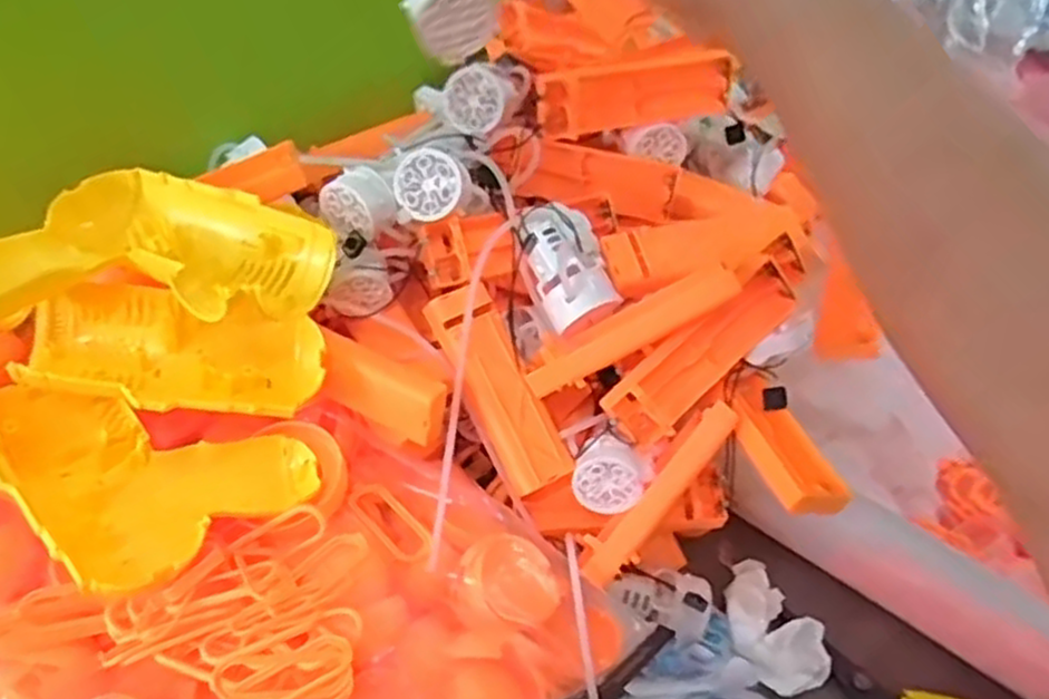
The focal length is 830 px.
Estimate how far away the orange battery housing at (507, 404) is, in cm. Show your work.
Edge pixels: (449, 292), (545, 486)
Physical span ≈ 11.1 cm
Span in pixels = √((545 - 449)² + (486 - 292)²) = 216 px
Depth = focal length × physical span / span in pixels = 830 × 11.1 / 216 = 42.7 cm
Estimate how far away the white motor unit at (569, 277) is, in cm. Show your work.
Edge pixels: (538, 205), (585, 323)
Physical span ≈ 6.5 cm
Span in pixels = √((585 - 538)² + (323 - 205)²) = 127 px
Depth = focal length × physical span / span in pixels = 830 × 6.5 / 127 = 42.5 cm
